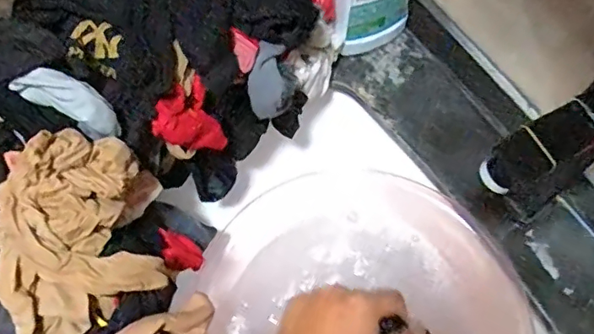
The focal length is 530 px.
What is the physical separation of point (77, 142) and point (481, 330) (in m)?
0.42

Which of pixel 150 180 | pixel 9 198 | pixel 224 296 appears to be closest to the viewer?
pixel 9 198

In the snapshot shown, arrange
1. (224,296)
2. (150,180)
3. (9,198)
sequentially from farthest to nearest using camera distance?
(224,296) > (150,180) > (9,198)

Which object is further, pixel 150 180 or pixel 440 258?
pixel 440 258

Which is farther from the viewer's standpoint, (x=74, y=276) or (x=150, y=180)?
(x=150, y=180)

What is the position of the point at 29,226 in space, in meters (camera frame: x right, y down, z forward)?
(-0.205, 0.046, 0.407)

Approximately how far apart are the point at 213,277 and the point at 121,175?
190 millimetres

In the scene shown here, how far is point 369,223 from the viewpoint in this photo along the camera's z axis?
1.944 ft

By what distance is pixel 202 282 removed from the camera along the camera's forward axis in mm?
559

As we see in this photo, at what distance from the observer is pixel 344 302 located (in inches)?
15.66

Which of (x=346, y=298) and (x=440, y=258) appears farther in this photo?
(x=440, y=258)

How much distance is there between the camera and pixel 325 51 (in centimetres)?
58.3

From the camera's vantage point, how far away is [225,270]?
22.39 inches

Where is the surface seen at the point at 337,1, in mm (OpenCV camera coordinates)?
(43, -177, 566)

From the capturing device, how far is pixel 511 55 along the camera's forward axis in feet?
1.78

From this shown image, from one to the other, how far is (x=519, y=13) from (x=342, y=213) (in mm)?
276

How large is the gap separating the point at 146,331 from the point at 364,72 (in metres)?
0.37

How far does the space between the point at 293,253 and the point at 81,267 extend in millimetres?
232

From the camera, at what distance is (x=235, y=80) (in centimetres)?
52.3

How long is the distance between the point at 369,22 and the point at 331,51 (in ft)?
0.17

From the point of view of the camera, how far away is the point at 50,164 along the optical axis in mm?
417

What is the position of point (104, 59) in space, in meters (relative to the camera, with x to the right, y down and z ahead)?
(-0.163, -0.091, 0.450)

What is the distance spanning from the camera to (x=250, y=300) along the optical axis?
1.814 feet
